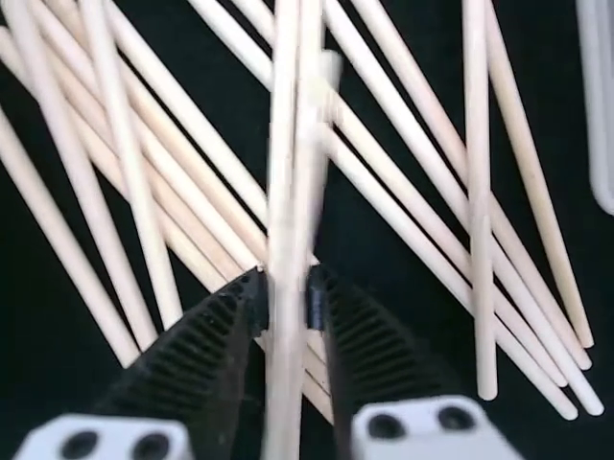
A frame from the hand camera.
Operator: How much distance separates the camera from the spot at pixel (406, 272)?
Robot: 5.4in
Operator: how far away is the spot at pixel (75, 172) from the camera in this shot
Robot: 4.5in
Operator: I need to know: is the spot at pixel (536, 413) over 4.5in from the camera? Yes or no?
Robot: Yes
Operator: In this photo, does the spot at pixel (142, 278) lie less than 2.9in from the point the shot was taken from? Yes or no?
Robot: No
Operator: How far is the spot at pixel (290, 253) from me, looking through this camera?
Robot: 5.0in
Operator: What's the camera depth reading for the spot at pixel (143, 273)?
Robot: 4.9in
